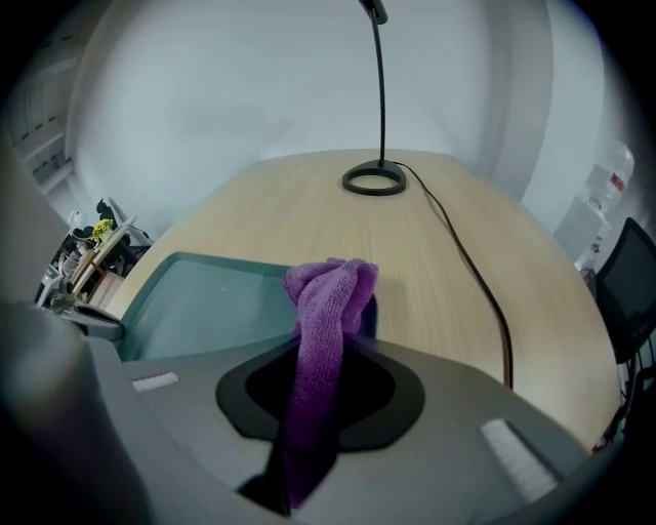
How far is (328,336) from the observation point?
83 millimetres

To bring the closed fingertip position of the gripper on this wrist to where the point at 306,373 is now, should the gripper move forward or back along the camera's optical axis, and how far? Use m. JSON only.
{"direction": "back", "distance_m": 0.034}

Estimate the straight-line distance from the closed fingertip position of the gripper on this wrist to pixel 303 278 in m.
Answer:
0.043

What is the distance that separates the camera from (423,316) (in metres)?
0.119

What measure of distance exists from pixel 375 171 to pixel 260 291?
0.356m

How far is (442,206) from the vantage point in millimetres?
225

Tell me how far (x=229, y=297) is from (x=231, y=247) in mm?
92

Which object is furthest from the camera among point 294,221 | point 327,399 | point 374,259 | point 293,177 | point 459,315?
point 293,177

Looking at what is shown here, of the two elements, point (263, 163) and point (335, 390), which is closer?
point (335, 390)

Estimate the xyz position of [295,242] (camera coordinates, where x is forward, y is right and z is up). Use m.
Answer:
(0.199, -0.043, 0.023)

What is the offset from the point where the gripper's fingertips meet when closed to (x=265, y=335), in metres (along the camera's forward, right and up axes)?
(0.014, -0.047, -0.012)

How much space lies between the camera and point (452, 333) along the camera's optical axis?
0.340 ft

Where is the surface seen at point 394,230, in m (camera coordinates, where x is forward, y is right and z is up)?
(0.197, 0.088, 0.041)

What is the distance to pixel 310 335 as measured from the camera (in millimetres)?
84

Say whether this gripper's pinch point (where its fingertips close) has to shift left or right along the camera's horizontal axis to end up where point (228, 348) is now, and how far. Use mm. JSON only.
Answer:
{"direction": "left", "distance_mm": 89}

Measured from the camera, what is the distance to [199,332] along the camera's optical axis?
121 millimetres

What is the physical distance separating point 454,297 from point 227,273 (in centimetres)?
25.4

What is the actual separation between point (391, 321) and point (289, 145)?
2.536ft

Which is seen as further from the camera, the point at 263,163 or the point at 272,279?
the point at 263,163

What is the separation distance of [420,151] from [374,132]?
0.213 meters

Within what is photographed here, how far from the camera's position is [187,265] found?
189mm

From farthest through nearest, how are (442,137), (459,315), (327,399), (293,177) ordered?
(442,137)
(293,177)
(459,315)
(327,399)

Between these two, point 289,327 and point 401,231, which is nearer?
point 289,327

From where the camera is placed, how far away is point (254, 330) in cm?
12.3

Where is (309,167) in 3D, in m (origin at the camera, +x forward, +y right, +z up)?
(0.424, -0.059, 0.280)

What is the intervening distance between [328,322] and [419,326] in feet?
0.275

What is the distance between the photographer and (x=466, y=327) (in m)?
0.104
